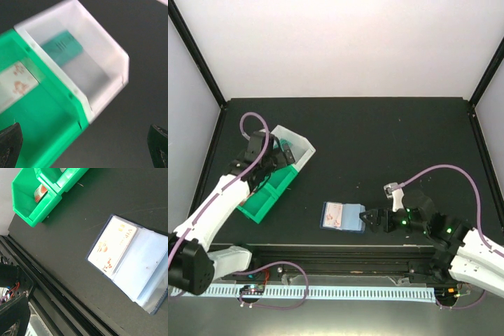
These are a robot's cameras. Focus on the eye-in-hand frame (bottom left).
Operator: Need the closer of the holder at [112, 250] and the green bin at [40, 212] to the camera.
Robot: It's the holder.
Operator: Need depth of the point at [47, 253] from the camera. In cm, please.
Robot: Approximately 41cm.
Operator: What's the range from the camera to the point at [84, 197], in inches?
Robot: It's 15in away.
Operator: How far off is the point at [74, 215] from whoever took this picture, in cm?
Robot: 38cm, roughly.
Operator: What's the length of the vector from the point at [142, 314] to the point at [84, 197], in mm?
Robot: My estimate is 279mm.
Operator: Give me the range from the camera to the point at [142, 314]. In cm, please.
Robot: The camera is 21cm from the point at [142, 314].
